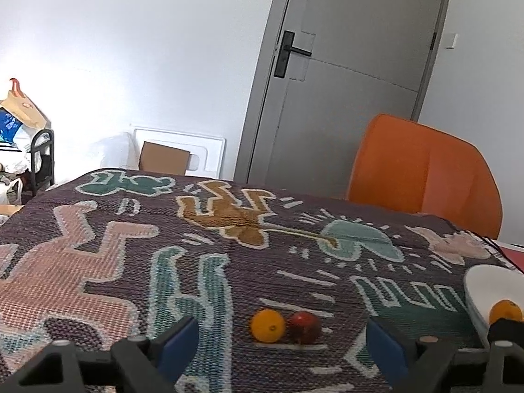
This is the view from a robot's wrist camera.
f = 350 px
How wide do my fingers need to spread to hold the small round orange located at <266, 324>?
Approximately 2.5 cm
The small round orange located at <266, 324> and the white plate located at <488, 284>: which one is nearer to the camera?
The small round orange
